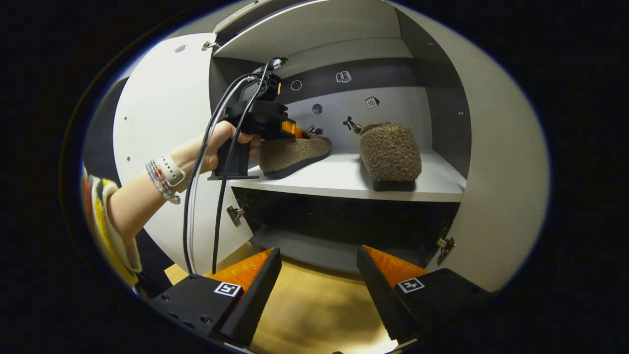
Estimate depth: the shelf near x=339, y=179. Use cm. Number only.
24.7
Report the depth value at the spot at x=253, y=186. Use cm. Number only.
30.3
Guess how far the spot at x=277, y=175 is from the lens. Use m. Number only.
0.297
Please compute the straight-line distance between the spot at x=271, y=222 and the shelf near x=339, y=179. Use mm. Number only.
315
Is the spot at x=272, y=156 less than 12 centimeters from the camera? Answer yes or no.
No.
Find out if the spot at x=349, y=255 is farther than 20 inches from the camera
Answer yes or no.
No.
